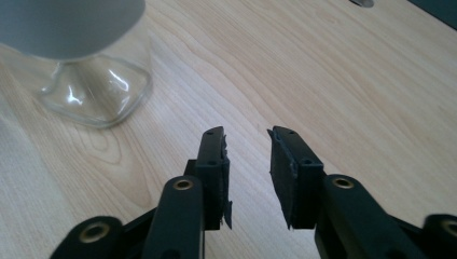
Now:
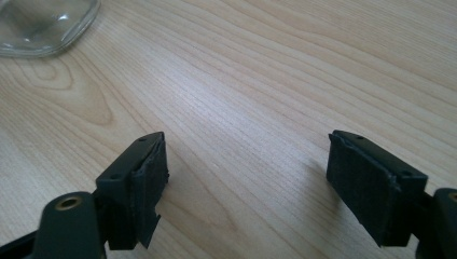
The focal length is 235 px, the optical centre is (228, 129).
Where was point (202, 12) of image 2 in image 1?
[232, 109]
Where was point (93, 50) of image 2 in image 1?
[140, 127]
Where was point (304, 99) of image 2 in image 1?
hidden
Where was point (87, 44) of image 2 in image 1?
[136, 121]
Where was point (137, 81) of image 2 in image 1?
[173, 168]
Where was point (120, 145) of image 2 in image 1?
hidden
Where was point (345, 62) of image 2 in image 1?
hidden
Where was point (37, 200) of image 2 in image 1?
out of view
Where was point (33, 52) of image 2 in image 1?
[91, 120]
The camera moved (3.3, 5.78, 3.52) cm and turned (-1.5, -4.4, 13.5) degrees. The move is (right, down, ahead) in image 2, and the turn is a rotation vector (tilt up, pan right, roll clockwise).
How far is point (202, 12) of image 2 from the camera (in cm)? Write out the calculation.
Match in image 1: (232, 109)
Lens distortion: small
Corrected for the turn = (232, 109) rotated by (1.5, 4.4, -13.5) degrees = (244, 100)
Shift in y = 100 - 12 = 88 px
Pixels from centre = 100 - 129 = -29 px
Depth = (focal length * move down - pixels from centre * move ahead) / shift = (235 * 5.78 - (-29) * 3.52) / 88 = (1358.3 - (-102.08)) / 88 = 1460.38 / 88 = 16.6 cm
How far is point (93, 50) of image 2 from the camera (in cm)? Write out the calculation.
Match in image 1: (140, 127)
Lens distortion: small
Corrected for the turn = (140, 127) rotated by (1.5, 4.4, -13.5) degrees = (161, 139)
Shift in y = 139 - 50 = 89 px
Pixels from centre = 139 - 129 = 10 px
Depth = (focal length * move down - pixels from centre * move ahead) / shift = (235 * 5.78 - 10 * 3.52) / 89 = (1358.3 - 35.2) / 89 = 1323.1 / 89 = 14.9 cm
